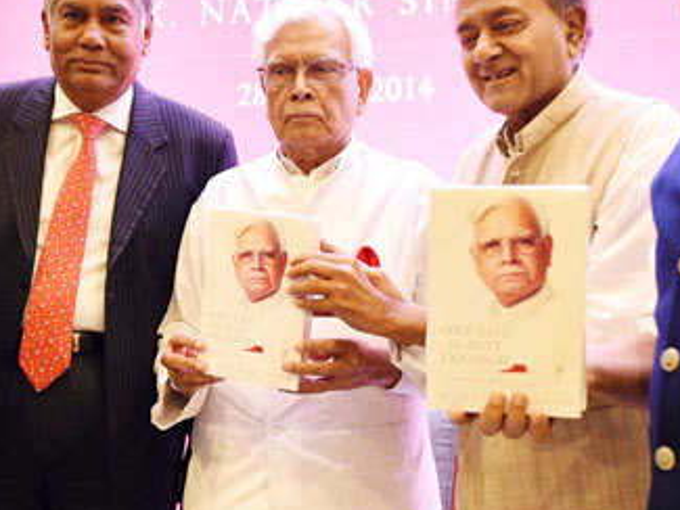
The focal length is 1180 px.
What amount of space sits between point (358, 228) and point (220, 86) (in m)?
1.83

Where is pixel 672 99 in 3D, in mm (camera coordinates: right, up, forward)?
(966, 452, 3473)

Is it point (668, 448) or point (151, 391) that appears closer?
point (668, 448)

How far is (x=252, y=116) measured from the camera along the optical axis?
13.0 ft

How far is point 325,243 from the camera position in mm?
2053

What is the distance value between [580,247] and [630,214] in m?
0.22

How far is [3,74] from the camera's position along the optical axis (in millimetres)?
4221

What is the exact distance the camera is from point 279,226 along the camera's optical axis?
203 centimetres

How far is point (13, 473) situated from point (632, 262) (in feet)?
4.41

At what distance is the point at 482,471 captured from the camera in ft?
6.27

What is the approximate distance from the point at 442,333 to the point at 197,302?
0.80m

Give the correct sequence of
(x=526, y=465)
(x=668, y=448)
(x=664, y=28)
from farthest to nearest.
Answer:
1. (x=664, y=28)
2. (x=526, y=465)
3. (x=668, y=448)

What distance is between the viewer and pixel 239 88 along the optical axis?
13.0 feet

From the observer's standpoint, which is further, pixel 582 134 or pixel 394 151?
pixel 394 151

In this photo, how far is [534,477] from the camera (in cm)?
185

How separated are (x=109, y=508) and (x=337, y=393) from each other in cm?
55

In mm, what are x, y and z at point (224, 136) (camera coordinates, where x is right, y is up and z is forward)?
(-263, 269, 2701)

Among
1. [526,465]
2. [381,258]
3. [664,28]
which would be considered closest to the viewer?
[526,465]

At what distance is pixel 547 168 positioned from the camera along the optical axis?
198cm

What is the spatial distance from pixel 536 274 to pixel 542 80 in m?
0.46

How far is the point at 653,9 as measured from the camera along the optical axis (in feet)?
11.4

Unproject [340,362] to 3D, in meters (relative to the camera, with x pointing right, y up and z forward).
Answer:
(0.00, -0.19, 2.08)
